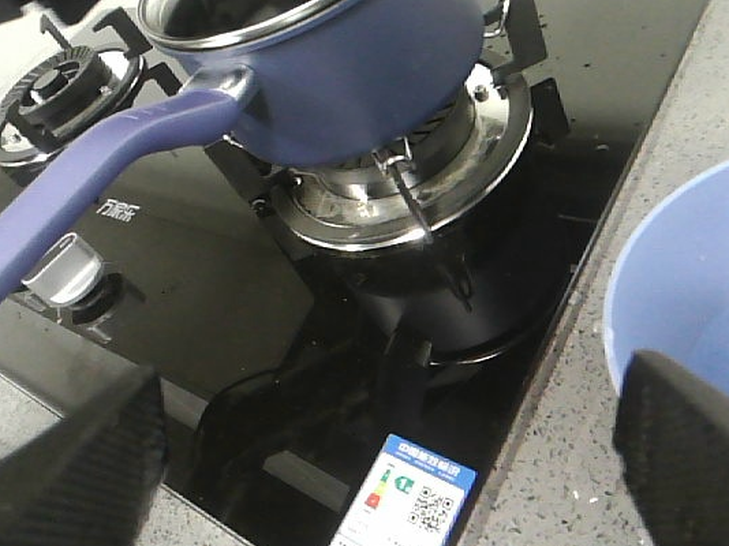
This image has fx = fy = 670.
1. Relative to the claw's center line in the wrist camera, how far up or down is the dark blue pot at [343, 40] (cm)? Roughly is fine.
4 up
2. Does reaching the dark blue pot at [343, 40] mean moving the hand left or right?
left
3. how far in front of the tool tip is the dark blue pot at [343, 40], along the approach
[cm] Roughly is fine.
20
